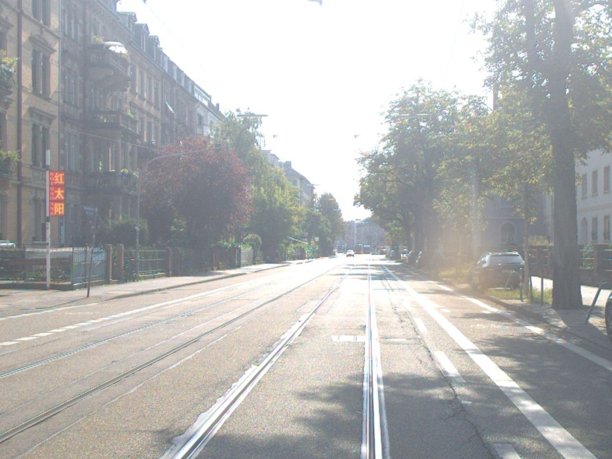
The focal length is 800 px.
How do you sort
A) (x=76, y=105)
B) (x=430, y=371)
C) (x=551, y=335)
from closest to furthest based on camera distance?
1. (x=430, y=371)
2. (x=551, y=335)
3. (x=76, y=105)

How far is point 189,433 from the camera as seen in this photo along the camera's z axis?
23.8ft

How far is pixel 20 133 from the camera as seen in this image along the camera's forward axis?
40891 millimetres

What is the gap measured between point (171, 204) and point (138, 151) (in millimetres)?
7902

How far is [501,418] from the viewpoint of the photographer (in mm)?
7719

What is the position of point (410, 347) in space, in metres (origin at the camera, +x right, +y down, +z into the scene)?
(1.79, 1.93, 13.67)

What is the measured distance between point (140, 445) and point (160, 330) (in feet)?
34.7

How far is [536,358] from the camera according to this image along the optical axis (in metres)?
12.3

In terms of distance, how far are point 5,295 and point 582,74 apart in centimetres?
2168

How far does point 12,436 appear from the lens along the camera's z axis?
727 centimetres

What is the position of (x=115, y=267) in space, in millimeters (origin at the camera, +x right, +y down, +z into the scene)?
(-8366, 1618, 36384)

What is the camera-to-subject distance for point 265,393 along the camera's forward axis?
914 centimetres

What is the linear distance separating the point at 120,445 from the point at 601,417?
4.54 meters

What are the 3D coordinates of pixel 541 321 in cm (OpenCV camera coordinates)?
(531, 197, 1773)

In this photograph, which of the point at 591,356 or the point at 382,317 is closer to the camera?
the point at 591,356

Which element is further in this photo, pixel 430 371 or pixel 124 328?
pixel 124 328

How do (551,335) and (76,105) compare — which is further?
(76,105)

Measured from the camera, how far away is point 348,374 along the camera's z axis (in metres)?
10.5

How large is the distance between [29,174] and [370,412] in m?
36.7

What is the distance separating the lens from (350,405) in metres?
8.43

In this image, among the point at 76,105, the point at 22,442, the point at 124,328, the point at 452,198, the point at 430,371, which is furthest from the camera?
the point at 76,105

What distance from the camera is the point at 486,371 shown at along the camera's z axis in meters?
10.8

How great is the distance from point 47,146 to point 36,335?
1163 inches
